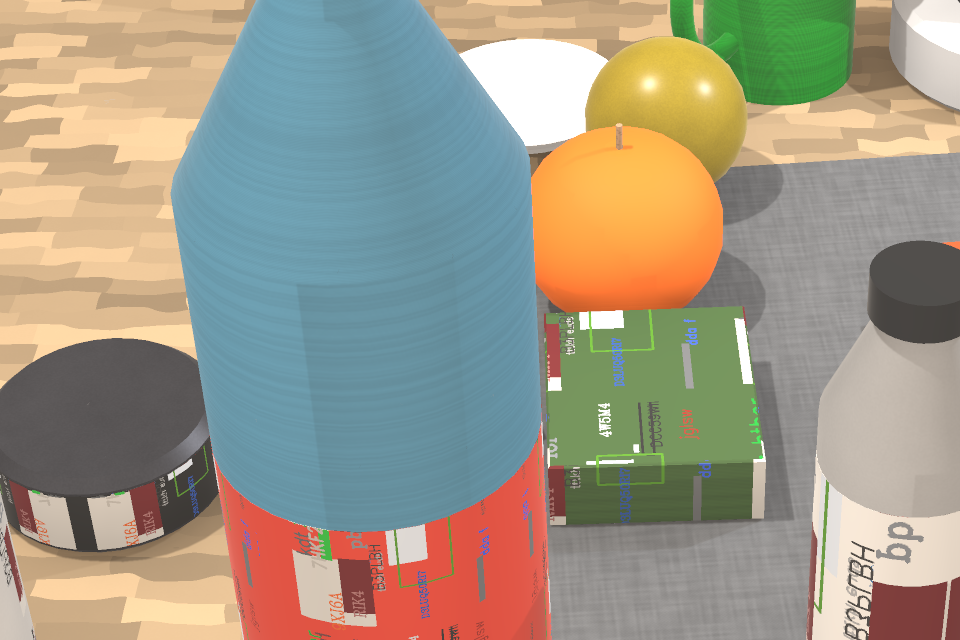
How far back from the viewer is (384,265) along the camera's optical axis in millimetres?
515

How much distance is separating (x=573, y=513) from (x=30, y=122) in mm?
366

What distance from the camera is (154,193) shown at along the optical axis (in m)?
0.966

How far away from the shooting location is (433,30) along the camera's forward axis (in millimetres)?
525

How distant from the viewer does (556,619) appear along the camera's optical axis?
2.464 ft

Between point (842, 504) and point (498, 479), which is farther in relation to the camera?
point (842, 504)

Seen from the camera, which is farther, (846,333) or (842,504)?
(846,333)

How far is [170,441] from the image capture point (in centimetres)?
78.3

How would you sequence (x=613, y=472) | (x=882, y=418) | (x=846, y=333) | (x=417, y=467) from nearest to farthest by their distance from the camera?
1. (x=417, y=467)
2. (x=882, y=418)
3. (x=613, y=472)
4. (x=846, y=333)

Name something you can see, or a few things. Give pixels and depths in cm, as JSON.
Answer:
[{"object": "can", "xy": [105, 445], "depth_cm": 78.3}, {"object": "ball", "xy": [673, 98], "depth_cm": 89.4}]

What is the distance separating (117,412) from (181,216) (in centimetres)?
27.2

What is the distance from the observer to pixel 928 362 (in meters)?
0.620

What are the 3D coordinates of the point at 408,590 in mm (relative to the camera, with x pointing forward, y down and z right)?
(577, 69, -18)

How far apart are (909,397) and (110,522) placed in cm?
29.5

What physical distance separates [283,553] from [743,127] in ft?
1.302

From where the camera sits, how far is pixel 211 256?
0.527 m

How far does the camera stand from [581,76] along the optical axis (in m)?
1.006

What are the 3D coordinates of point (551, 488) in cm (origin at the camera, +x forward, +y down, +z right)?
(77.5, 5.8, 2.5)
